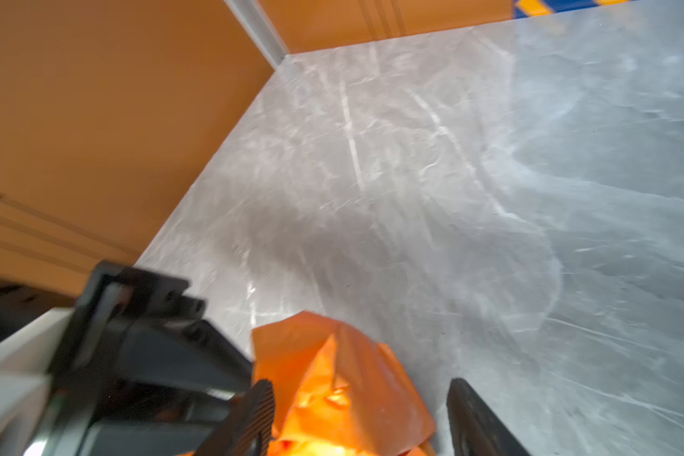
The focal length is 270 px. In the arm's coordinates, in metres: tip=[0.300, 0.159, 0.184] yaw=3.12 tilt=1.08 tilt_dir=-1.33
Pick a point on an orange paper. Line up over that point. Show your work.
Orange paper: pixel (352, 425)
Where the gripper would land: (453, 410)
Error right in the picture ~ -0.025 m
Error up in the picture ~ -0.010 m
Picture right, in the arm's axes = (cos(yaw), sin(yaw)) = (cos(3.12), sin(3.12)) = (-1.000, 0.022)
Picture up, in the arm's axes = (-sin(yaw), cos(yaw)) = (-0.022, -1.000)
Move = error right * picture right + error up * picture up = -0.025 * (-1.000, 0.022) + (-0.010) * (-0.022, -1.000) = (0.025, 0.009) m
New position = tip + move = (0.300, 0.159) + (0.025, 0.009) = (0.325, 0.168) m
Length of the move = sqrt(0.025**2 + 0.009**2) = 0.027 m
Already lined up (within 0.02 m)? 0.027 >= 0.02, so no
